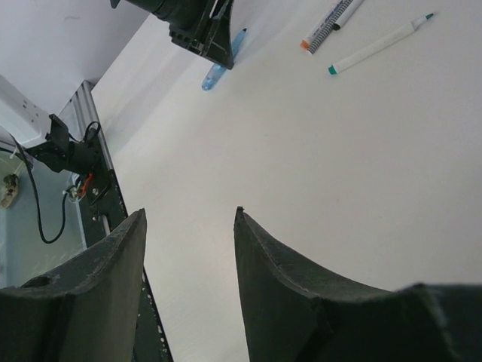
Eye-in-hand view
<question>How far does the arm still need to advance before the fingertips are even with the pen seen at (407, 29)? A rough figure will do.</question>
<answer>about 27 cm</answer>
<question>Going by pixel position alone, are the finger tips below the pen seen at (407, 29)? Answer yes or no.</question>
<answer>yes</answer>
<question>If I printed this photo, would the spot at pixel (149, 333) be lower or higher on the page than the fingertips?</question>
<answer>lower</answer>
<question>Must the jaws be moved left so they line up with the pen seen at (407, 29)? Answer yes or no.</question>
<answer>no</answer>
